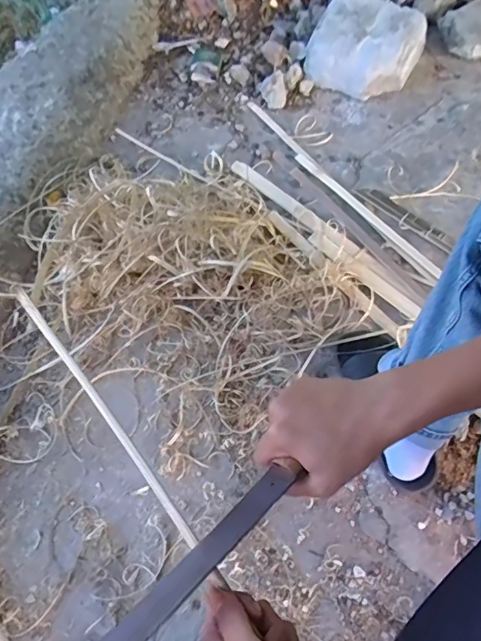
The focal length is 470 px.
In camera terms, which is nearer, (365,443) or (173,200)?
(365,443)

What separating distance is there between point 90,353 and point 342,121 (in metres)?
0.783

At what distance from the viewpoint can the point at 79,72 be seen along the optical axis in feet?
3.875

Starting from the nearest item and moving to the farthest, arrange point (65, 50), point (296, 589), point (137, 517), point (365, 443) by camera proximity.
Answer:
1. point (365, 443)
2. point (296, 589)
3. point (137, 517)
4. point (65, 50)

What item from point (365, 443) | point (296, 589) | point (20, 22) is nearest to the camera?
point (365, 443)

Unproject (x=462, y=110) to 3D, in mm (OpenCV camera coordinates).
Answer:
(501, -472, 1085)

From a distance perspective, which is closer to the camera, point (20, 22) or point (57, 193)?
point (57, 193)

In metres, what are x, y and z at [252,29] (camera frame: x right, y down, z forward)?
(0.032, -0.747, 1.279)

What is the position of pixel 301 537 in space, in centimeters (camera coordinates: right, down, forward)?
(9.8, 34.9, 73.5)

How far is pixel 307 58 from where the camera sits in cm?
116.0

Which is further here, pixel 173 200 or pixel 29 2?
pixel 29 2

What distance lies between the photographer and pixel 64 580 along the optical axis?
0.748m

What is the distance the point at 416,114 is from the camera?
110.6 cm

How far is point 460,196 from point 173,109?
27.85 inches

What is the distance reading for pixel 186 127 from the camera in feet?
3.870

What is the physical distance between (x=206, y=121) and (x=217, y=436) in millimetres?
771

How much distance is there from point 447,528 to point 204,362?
0.494 m

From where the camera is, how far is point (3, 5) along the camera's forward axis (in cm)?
199.8

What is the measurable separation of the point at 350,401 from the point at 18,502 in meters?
0.708

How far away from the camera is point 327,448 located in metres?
0.350

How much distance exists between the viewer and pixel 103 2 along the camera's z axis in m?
1.277

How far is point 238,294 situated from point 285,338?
5.04 inches

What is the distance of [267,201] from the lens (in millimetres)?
1021
